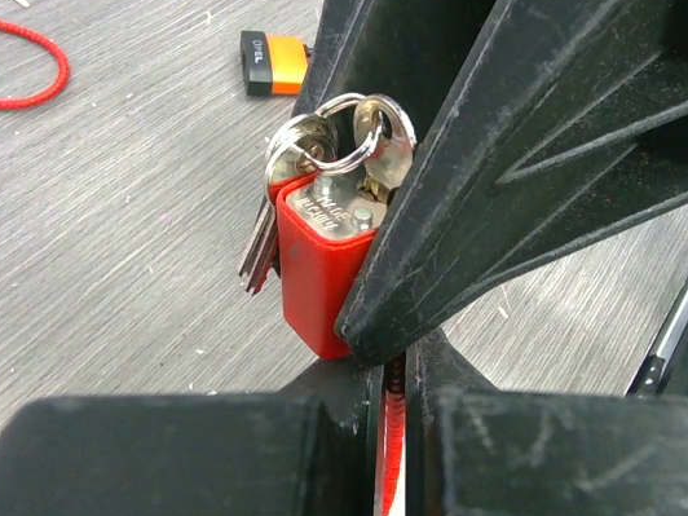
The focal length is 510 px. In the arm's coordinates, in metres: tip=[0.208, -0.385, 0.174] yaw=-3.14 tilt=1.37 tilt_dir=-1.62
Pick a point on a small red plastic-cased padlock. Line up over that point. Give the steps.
Small red plastic-cased padlock: at (329, 224)
Spot straight below the gripper: (392, 311)
Error right in the picture ≈ -0.026 m
Error up in the picture ≈ -0.011 m (measured parallel to the ground, though from here the point appears above the landing spot)
Picture right, in the arm's axes = (cos(yaw), sin(yaw)) = (cos(-3.14), sin(-3.14)) = (-1.000, -0.002)
Picture up, in the arm's axes = (-sin(yaw), cos(yaw)) = (0.002, -1.000)
Move = error right · picture right + error up · picture up = -0.026 · (-1.000, -0.002) + (-0.011) · (0.002, -1.000) = (0.026, 0.011) m
Target = tip + move = (0.208, -0.385) + (0.026, 0.011) = (0.234, -0.374) m
Length of the move = √(0.026² + 0.011²) = 0.028 m
Lined up to begin with (within 0.02 m)? 0.028 ≥ 0.02, so no
